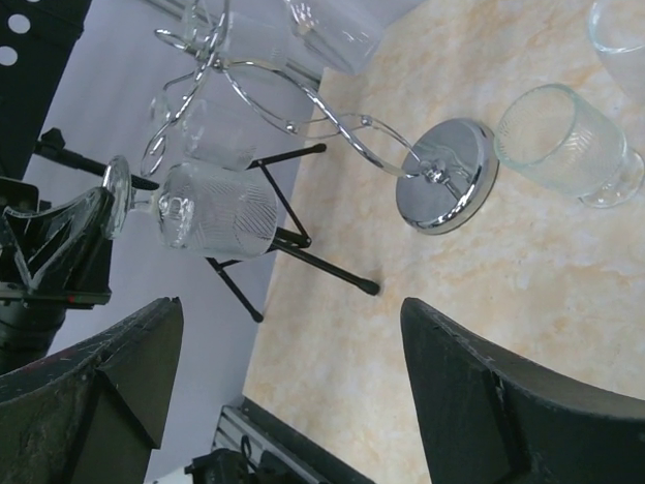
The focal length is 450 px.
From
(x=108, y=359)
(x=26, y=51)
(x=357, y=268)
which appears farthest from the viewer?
(x=357, y=268)

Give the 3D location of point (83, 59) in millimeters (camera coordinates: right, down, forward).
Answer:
(-426, -324, 769)

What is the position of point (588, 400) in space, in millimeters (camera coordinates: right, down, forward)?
(41, 25, 70)

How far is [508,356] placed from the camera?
0.097 meters

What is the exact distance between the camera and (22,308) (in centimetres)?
31.4

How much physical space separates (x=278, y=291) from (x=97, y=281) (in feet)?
1.760

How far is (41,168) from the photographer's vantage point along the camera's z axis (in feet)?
2.388

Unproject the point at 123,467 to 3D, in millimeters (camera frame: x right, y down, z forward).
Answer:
(-44, 50, 96)

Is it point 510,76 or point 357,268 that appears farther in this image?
point 357,268

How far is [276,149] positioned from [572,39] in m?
0.597

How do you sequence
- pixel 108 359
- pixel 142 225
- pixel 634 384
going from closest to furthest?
pixel 108 359 → pixel 634 384 → pixel 142 225

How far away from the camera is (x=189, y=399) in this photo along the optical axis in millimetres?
849

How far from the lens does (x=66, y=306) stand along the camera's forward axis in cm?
32.0

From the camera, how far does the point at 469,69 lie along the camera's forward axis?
593mm

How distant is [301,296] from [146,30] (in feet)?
1.905

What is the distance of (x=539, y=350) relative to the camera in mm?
407

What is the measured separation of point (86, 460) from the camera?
78 millimetres

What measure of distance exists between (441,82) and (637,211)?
0.338 meters

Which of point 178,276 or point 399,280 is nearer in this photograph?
point 399,280

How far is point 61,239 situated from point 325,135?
63.2 cm

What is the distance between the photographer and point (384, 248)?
629 millimetres

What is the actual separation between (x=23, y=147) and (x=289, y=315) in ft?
1.554

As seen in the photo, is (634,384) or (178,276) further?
(178,276)
